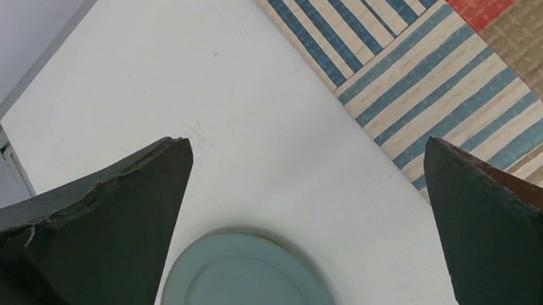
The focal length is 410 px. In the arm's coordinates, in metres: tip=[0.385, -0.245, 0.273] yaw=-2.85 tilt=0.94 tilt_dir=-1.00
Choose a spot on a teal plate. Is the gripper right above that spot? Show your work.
Teal plate: at (236, 276)
Spot straight below the gripper: (400, 116)
Offset right in the picture ~ -0.175 m
Offset up in the picture ~ -0.177 m
Picture right, in the arm's axes = (cos(yaw), sin(yaw)) = (cos(-2.85), sin(-2.85)) = (-0.958, -0.287)
Picture up, in the arm's axes = (-sin(yaw), cos(yaw)) = (0.287, -0.958)
Move = offset right * picture right + offset up * picture up = -0.175 * (-0.958, -0.287) + (-0.177) * (0.287, -0.958) = (0.117, 0.220) m
Goal = tip + move = (0.385, -0.245) + (0.117, 0.220) = (0.502, -0.025) m
Distance to move = sqrt(0.117**2 + 0.220**2) = 0.249 m
Lined up (within 0.02 m)? 0.249 >= 0.02, so no
